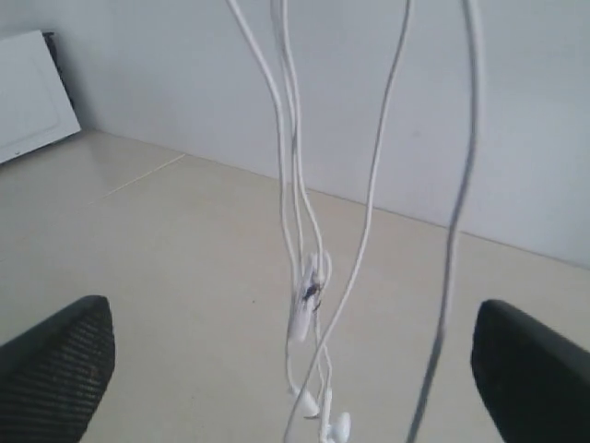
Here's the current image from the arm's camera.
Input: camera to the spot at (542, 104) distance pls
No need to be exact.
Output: 437 millimetres
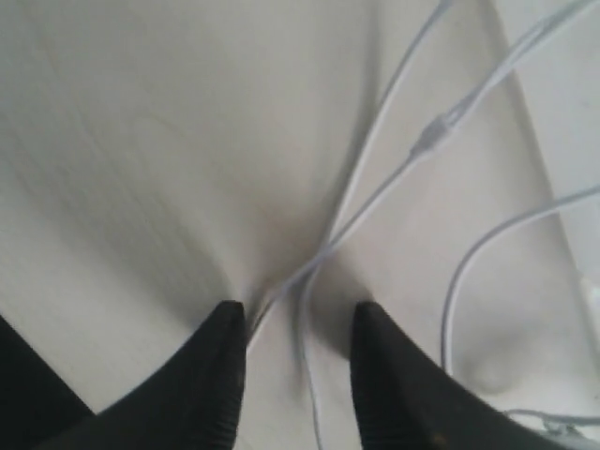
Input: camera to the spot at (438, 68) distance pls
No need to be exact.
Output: 103 millimetres
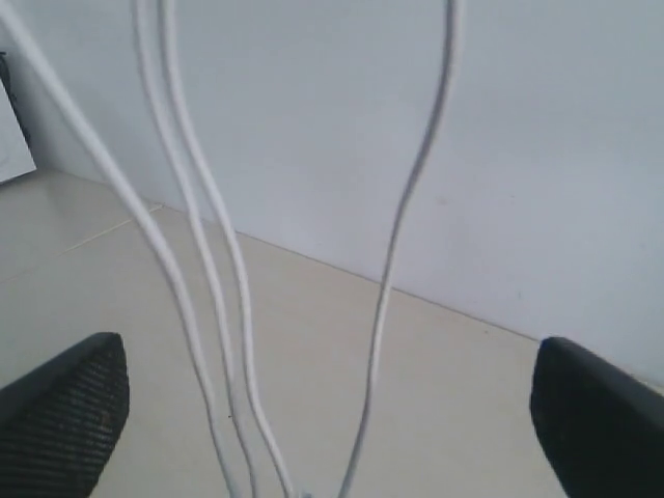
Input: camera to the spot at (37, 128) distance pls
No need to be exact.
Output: 1066 millimetres
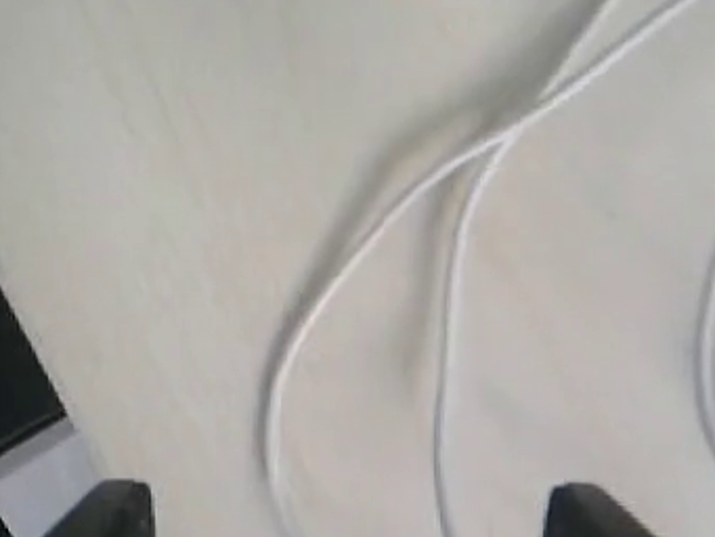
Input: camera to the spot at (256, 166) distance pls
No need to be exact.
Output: 160 millimetres
